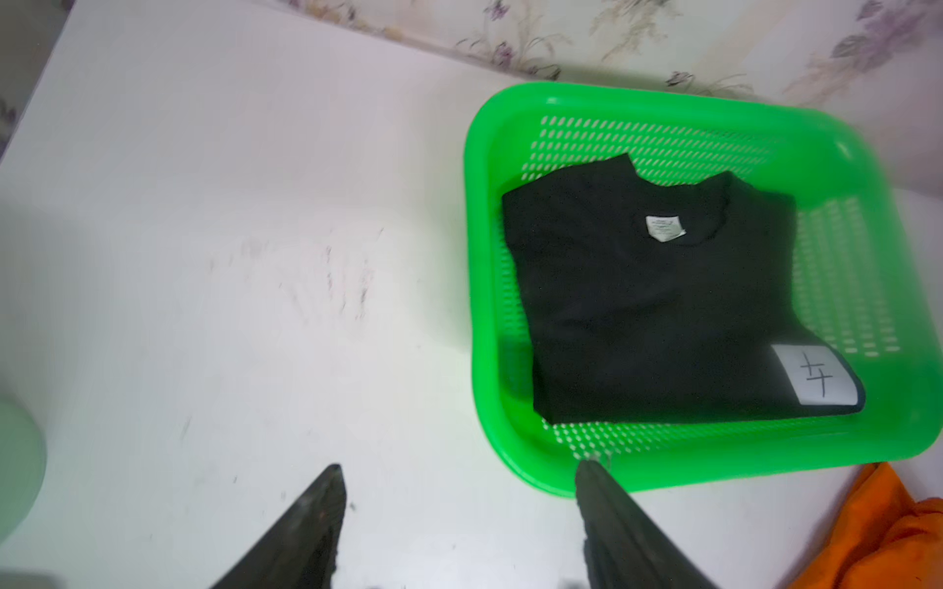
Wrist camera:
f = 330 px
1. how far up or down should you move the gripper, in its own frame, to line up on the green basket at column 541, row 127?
Up 7.8 centimetres
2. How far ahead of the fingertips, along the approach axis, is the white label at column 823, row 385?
13.9 centimetres
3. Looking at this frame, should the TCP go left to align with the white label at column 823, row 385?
No
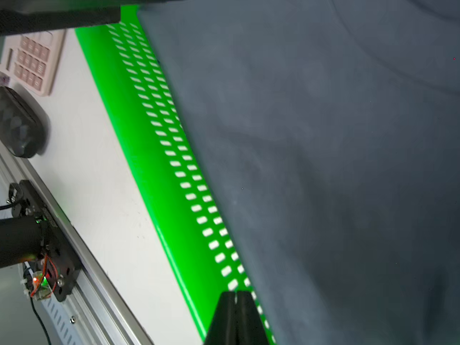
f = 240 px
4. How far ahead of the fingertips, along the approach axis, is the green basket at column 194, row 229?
5.2 centimetres
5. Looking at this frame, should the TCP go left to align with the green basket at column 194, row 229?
Yes
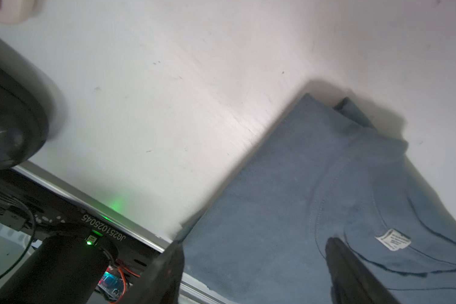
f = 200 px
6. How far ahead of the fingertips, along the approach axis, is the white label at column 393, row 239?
5.2 centimetres
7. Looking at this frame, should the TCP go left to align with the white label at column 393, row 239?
No
